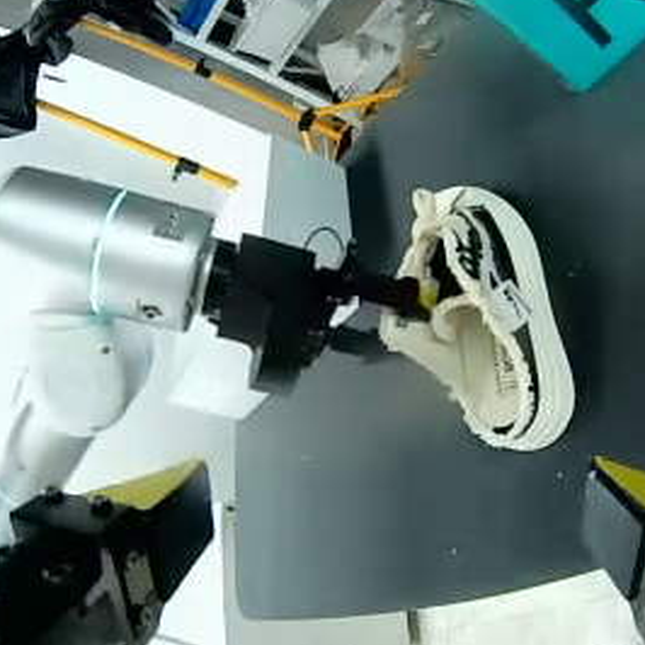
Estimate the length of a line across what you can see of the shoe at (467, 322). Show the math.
Physical size ≈ 12.7 cm
Opposite edges: (387, 344), (546, 301)
Apparent size = √((546 - 387)² + (344 - 301)²) = 165 px
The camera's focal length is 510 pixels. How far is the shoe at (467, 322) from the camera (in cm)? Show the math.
Distance from the camera = focal length · physical size / apparent size = 510 · 12.7 / 165 = 39.3 cm
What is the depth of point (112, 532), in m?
0.067
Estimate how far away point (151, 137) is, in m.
2.016
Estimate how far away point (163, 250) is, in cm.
33.0
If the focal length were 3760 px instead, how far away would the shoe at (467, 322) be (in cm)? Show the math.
Distance from the camera = focal length · physical size / apparent size = 3760 · 12.7 / 165 = 289.4 cm
